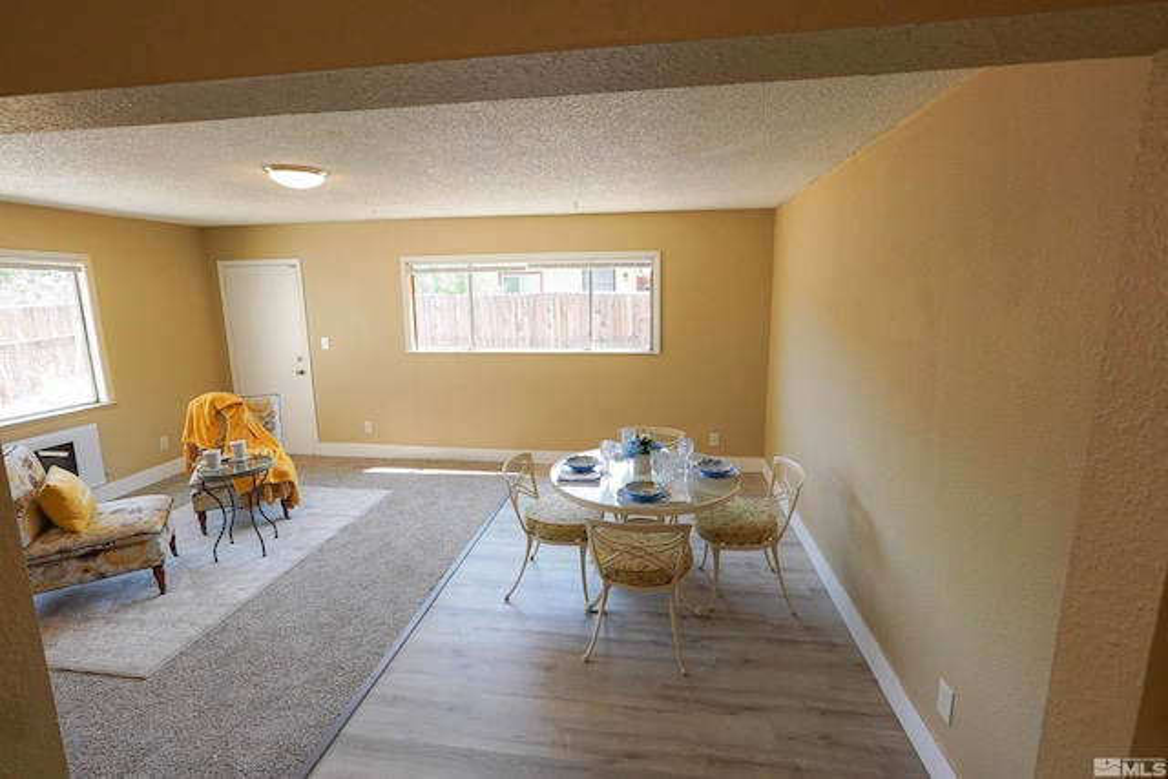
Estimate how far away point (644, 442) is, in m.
2.81
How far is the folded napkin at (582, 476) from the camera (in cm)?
282.0
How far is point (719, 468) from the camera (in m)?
2.90
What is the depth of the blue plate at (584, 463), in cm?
297.1
